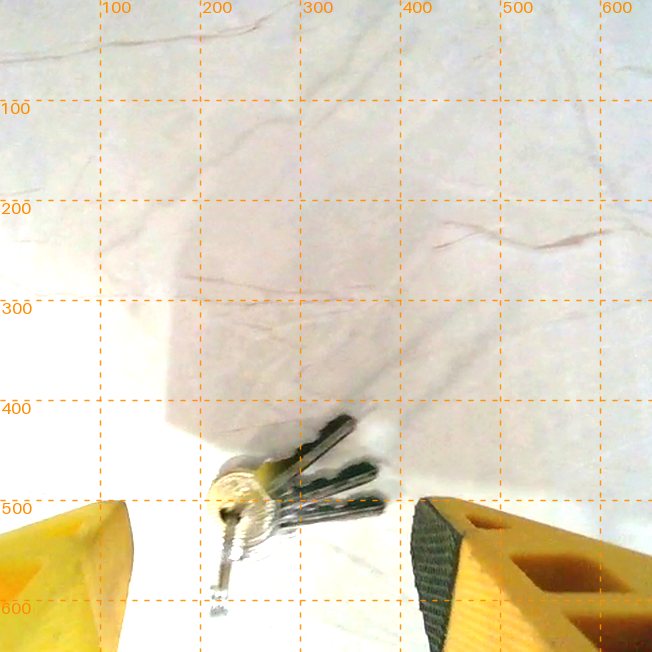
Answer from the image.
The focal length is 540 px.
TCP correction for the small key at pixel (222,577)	1.1 cm to the left and 3.2 cm down
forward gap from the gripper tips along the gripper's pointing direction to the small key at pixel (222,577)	1.6 cm
